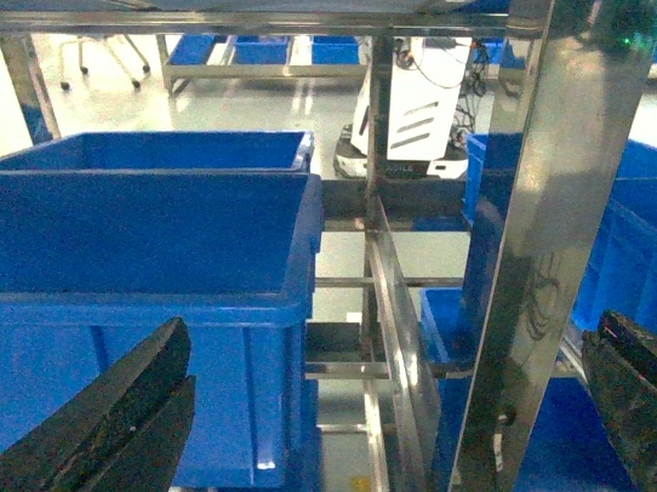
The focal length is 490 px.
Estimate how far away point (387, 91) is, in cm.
90.8
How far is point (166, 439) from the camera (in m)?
0.09
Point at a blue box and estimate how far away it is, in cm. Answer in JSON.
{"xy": [92, 152], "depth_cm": 94.5}
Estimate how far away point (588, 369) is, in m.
0.10
